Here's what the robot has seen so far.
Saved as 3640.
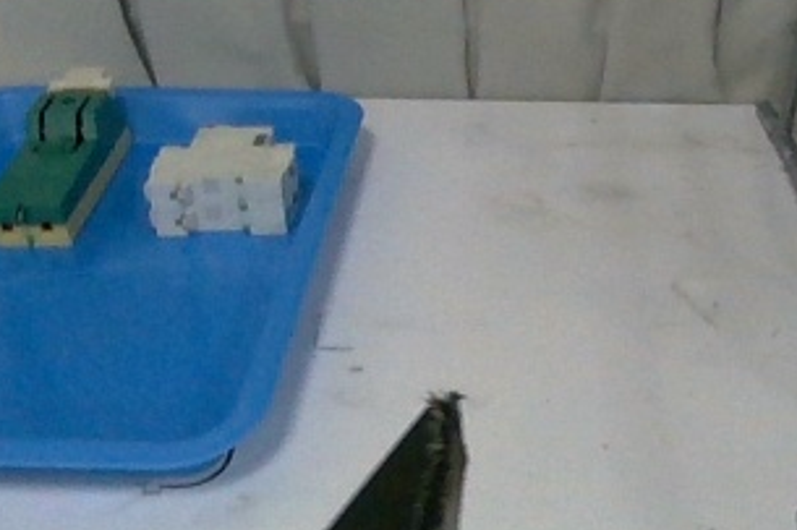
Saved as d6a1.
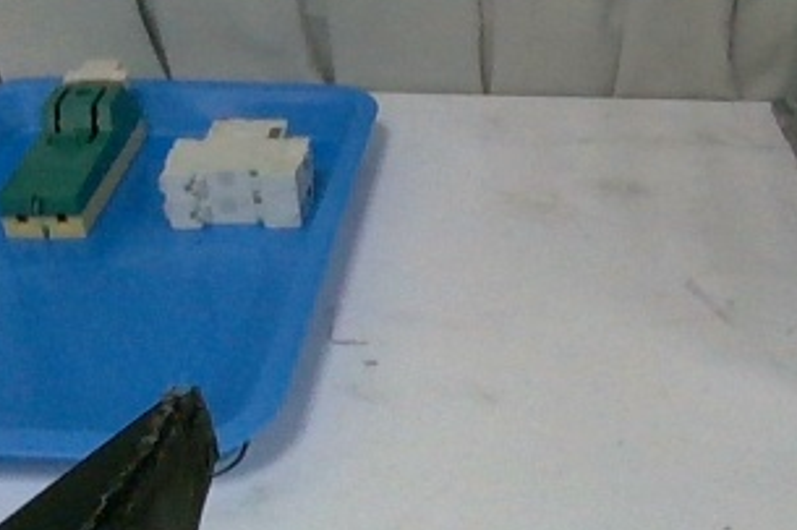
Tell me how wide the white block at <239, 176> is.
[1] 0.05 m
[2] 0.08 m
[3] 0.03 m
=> 2
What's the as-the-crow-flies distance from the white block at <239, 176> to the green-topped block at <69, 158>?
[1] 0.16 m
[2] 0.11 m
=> 2
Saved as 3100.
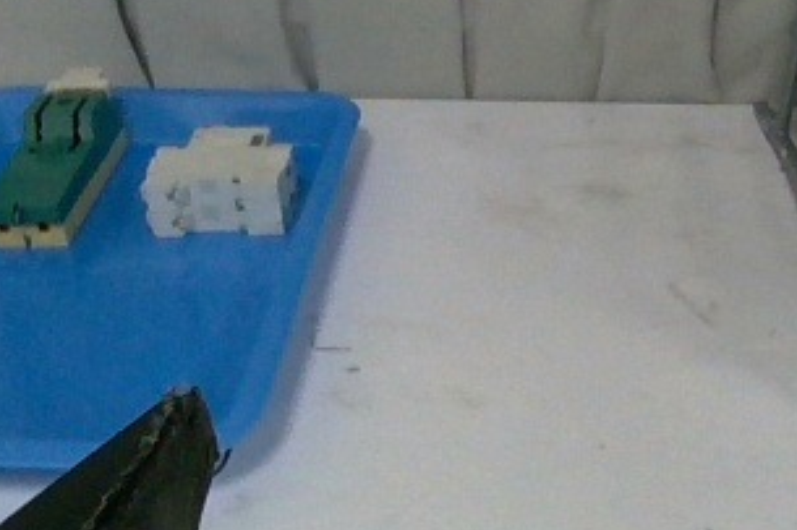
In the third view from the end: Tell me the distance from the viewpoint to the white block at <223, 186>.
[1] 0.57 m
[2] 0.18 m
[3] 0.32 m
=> 1
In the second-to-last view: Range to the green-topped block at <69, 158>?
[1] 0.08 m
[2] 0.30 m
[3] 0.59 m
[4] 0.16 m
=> 3
